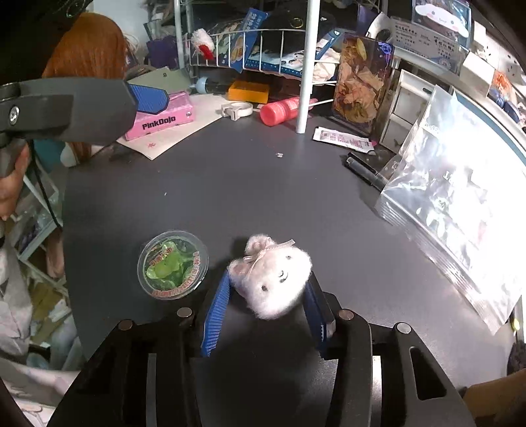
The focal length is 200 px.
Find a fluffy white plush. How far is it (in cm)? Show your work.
Position in the image: (271, 278)
Opposite edges: (246, 256), (299, 297)
Span in the image = sqrt((299 - 246)^2 + (297 - 256)^2) = 67 px
Physical span ≈ 3.8 cm
Depth = focal length * physical span / span in the image = 200 * 3.8 / 67 = 11.3 cm
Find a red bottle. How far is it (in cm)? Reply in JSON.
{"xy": [274, 113], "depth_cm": 23.8}
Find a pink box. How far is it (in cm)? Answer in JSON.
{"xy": [179, 110], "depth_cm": 24.5}
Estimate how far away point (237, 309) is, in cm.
11.7
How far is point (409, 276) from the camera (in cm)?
12.8
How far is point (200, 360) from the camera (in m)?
0.097
